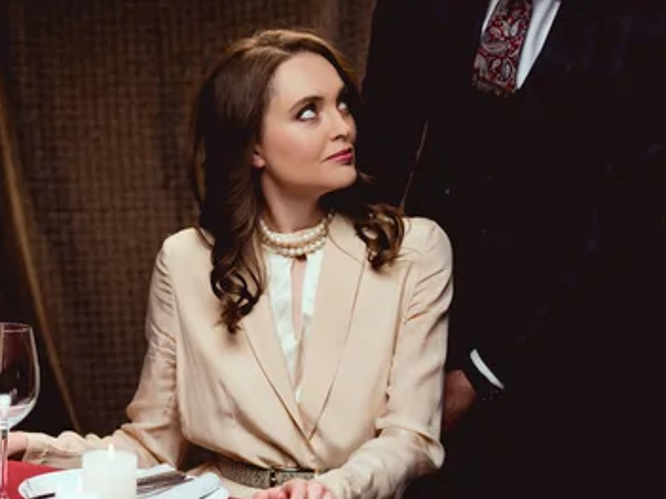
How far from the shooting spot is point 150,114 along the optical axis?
3.69 meters

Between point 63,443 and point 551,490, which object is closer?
point 63,443

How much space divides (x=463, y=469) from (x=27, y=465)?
110 centimetres

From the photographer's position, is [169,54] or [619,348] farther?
[169,54]

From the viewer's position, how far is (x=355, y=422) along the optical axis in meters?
2.44

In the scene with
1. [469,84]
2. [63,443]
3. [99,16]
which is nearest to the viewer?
[63,443]

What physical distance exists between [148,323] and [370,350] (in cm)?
42

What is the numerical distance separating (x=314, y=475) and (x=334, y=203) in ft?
1.69

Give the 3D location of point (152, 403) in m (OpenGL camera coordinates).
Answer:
(-0.32, -0.27, -2.52)

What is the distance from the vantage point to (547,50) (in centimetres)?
262

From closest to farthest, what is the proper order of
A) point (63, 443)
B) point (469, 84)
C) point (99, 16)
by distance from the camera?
point (63, 443)
point (469, 84)
point (99, 16)

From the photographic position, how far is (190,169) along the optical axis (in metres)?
2.66

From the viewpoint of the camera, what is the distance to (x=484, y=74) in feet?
8.96

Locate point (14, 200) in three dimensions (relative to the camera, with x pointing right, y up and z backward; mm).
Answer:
(-828, 128, -3652)

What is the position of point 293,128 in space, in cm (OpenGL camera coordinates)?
(-7, 22, -255)

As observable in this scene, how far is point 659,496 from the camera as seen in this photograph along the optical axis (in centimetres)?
317

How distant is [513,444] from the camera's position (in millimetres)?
2946

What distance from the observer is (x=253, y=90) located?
8.52ft

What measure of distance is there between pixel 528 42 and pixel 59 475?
1.24m

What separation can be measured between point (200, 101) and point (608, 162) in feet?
2.55

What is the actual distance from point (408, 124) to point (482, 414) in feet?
2.02

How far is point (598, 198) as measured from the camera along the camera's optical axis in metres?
2.68
